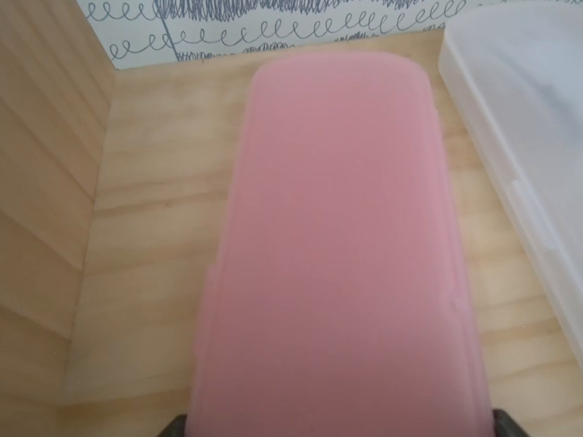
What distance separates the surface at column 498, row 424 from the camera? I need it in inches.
I'd say 2.9 in.
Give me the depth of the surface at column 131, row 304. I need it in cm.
Maybe 12.6 cm.
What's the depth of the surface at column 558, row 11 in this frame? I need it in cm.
Its depth is about 15.5 cm.
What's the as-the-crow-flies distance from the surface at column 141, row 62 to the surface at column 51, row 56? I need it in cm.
Somewhere around 22.9 cm.
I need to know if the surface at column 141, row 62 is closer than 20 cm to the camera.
Nope
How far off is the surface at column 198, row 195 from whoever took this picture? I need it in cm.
Estimated at 14.6 cm.
